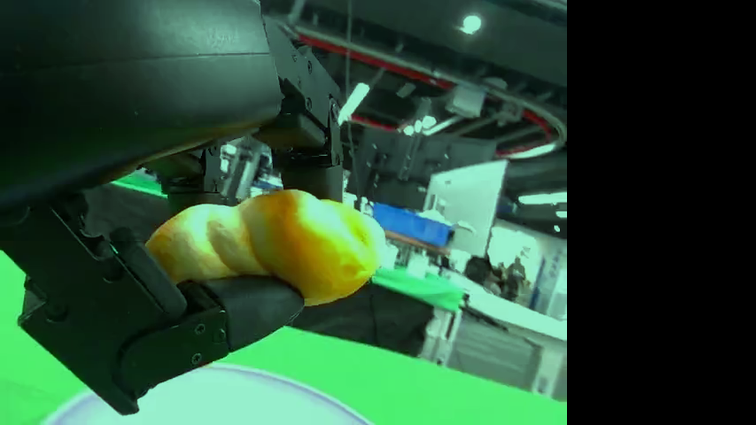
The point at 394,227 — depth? 1.05 meters
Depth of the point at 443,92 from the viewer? 5.09 meters
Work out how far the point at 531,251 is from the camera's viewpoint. 5.20 meters
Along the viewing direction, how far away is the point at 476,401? 0.38 meters
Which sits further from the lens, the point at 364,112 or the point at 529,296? the point at 364,112
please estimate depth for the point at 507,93 4.23 meters
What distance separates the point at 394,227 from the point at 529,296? 5.36 meters
